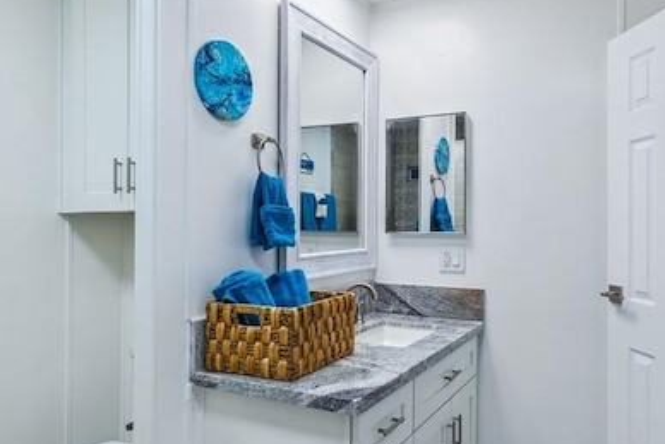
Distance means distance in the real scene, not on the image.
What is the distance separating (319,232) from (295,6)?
895mm

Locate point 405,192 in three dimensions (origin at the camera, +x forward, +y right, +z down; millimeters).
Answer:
(2462, 362, -142)

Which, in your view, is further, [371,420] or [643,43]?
[643,43]

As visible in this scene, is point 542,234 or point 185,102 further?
point 542,234

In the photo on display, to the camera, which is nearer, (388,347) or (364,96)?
(388,347)

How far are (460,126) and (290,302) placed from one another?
46.3 inches

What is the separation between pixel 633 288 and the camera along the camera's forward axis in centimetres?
181

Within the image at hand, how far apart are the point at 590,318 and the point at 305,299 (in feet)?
3.95

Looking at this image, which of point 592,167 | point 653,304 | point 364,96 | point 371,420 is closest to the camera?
point 371,420

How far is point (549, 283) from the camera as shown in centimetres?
215

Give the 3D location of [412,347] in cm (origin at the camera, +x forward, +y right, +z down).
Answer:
(185, 30, 46)

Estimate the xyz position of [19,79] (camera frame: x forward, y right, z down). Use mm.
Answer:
(2149, -1242, -571)

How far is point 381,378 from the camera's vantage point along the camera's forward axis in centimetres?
148

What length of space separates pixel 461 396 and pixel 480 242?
68cm

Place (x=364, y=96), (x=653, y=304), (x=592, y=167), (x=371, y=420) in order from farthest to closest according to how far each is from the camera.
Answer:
(x=364, y=96), (x=592, y=167), (x=653, y=304), (x=371, y=420)

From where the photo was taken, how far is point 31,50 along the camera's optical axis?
86.0 inches

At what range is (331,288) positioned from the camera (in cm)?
226

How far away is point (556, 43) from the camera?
214 cm

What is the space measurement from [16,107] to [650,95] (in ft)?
7.93

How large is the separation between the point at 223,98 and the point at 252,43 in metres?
0.28

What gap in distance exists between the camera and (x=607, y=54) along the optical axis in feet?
6.47

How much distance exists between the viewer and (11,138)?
6.98 ft

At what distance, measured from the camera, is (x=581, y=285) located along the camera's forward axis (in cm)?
208
